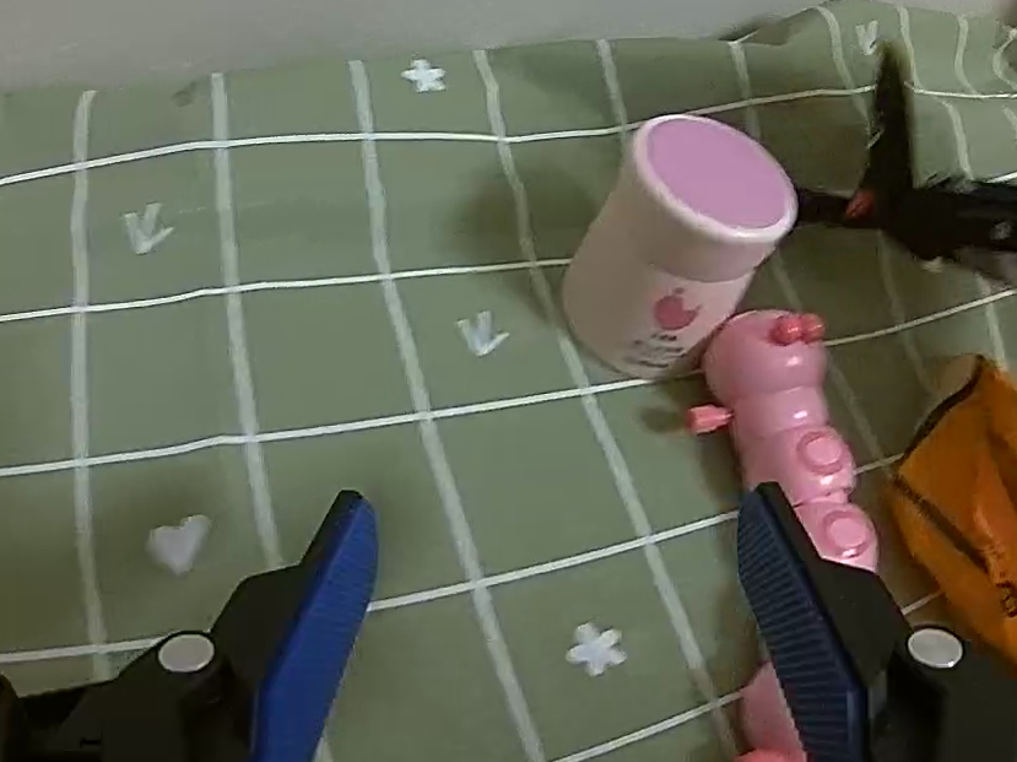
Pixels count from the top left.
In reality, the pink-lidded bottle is 4.7 cm wide.
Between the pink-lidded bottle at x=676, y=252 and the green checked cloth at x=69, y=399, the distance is 16.6 cm.
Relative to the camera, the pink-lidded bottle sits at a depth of 19.4 cm.
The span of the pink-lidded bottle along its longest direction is 8.1 cm.
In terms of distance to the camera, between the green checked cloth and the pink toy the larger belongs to the pink toy.
